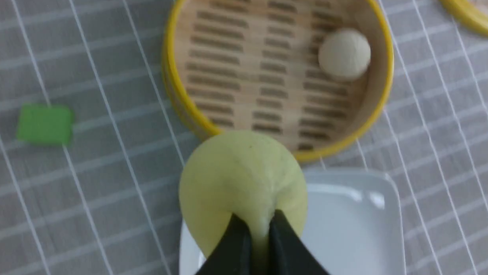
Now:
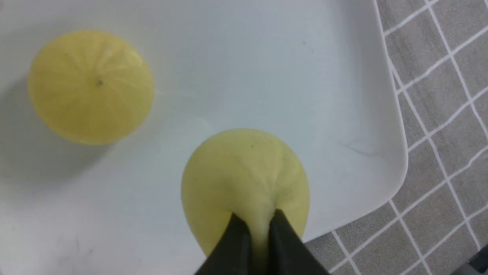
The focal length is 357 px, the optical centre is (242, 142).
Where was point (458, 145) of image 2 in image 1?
out of view
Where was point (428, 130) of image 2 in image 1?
out of view
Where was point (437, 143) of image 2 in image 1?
out of view
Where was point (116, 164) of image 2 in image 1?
out of view
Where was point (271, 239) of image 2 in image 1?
on the gripper
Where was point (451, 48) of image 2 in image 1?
out of view
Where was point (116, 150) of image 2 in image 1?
out of view
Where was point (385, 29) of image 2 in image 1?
[408, 265]
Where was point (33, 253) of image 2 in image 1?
out of view
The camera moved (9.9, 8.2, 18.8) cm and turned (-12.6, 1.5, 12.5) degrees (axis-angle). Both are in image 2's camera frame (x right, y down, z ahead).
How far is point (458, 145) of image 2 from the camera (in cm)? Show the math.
Same point in image 1: out of view, so can't triangulate
Depth by eye ≈ 27.1 cm
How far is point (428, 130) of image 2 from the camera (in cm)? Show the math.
Same point in image 1: out of view, so can't triangulate
Depth by eye ≈ 26.2 cm
